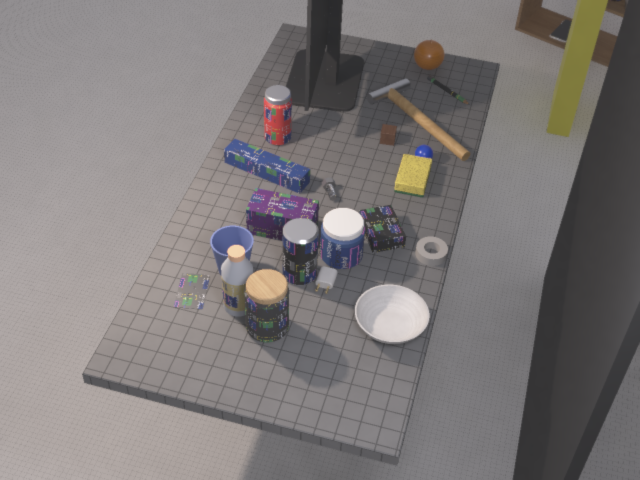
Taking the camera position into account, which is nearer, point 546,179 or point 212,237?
point 212,237

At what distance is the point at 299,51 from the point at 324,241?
705mm

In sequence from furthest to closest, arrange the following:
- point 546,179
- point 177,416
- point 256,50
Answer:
1. point 256,50
2. point 546,179
3. point 177,416

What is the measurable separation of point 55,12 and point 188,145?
99.4 centimetres

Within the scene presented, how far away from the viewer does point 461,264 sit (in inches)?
110.64

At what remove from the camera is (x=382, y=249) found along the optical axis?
184.4cm

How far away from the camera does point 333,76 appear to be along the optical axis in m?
2.189

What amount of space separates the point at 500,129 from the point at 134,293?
1869 mm

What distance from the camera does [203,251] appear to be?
6.015 feet

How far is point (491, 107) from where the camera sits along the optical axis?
11.003 feet

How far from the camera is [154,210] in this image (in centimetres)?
293.0

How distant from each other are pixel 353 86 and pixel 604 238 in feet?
2.703

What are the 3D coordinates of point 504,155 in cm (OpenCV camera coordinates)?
(62.6, -28.7, 317.0)

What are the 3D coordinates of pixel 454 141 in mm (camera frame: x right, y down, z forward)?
(296, -217, 2054)

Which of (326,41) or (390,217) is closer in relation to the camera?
(390,217)

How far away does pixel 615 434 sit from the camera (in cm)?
240.9

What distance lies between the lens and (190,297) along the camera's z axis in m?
1.749
